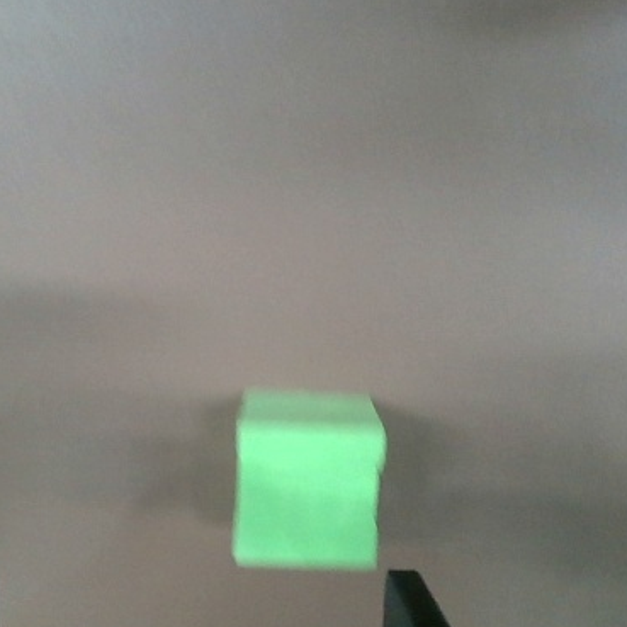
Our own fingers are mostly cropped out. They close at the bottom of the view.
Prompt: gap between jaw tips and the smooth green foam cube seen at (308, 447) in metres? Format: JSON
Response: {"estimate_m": 0.112}

